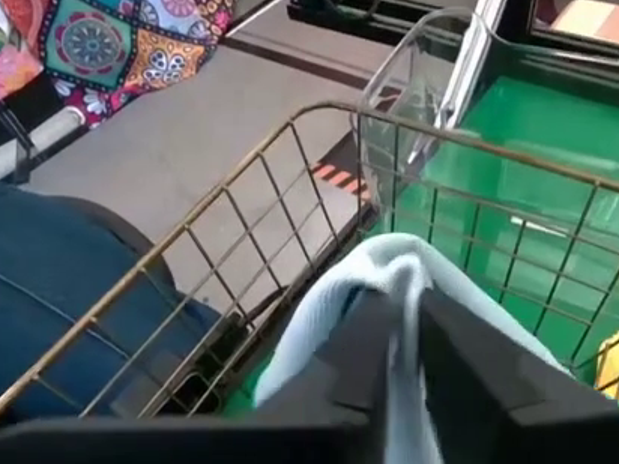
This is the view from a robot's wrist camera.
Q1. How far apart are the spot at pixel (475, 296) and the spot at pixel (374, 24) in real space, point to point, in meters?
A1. My estimate is 0.533 meters.

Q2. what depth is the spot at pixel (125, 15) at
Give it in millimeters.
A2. The depth is 2011 millimeters.

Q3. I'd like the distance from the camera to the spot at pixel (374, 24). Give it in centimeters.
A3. Maybe 57.3 centimeters.

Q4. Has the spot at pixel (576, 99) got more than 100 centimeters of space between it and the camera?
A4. no

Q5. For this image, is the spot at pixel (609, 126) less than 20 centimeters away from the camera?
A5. no

